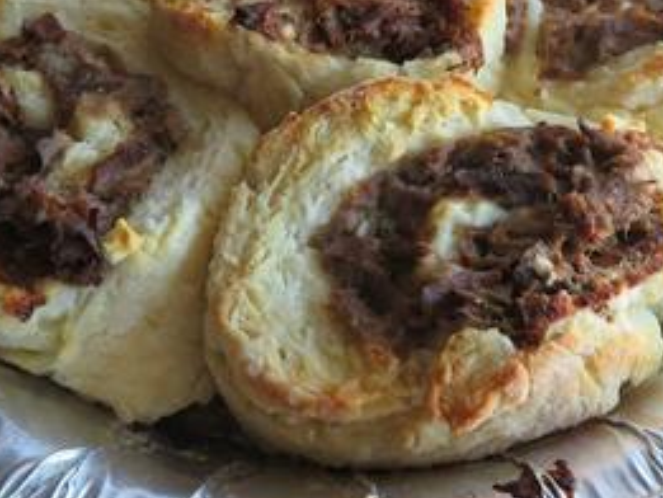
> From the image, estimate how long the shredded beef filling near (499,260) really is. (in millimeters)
61 millimeters.
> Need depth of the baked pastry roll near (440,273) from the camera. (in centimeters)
34.8 centimeters.
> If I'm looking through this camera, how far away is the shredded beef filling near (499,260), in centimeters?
35.1 centimeters.
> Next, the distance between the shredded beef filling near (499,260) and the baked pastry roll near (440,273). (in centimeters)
1.1 centimeters.
